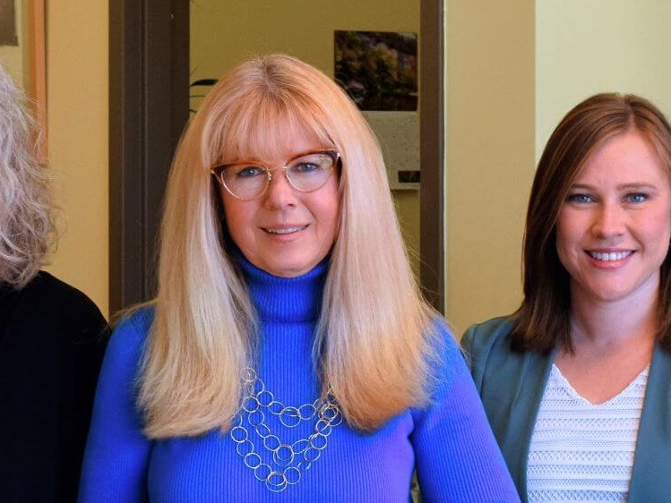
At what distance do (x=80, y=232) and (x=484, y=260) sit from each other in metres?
1.67

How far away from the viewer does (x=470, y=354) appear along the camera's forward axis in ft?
8.45

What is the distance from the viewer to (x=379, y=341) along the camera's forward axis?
2102 millimetres

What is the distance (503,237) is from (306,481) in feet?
6.84

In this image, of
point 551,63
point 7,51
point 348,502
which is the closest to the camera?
point 348,502

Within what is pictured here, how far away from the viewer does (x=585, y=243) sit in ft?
7.83

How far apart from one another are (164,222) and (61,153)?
298 centimetres

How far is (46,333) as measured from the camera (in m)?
2.53

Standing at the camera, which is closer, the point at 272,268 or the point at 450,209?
the point at 272,268

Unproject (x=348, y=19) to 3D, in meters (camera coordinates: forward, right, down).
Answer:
(6.64, 0.07, -1.08)

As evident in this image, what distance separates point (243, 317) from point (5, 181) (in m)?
0.67

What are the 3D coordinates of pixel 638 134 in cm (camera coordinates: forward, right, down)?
(242, 52, -20)

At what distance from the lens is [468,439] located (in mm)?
2101

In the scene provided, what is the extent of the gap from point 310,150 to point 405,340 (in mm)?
317

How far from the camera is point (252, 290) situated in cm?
219

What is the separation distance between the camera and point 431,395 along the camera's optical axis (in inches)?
82.5

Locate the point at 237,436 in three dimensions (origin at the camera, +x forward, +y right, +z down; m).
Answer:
(2.06, -0.14, 0.27)

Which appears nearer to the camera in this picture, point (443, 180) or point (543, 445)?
point (543, 445)

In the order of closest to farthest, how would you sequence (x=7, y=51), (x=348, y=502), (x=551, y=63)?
1. (x=348, y=502)
2. (x=551, y=63)
3. (x=7, y=51)

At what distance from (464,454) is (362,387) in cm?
19

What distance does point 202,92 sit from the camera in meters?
6.17

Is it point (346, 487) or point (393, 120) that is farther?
point (393, 120)

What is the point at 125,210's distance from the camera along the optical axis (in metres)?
4.92
